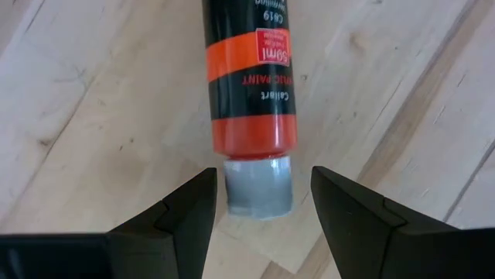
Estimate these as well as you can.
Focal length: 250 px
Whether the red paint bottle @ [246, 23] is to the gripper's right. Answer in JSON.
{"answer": false}
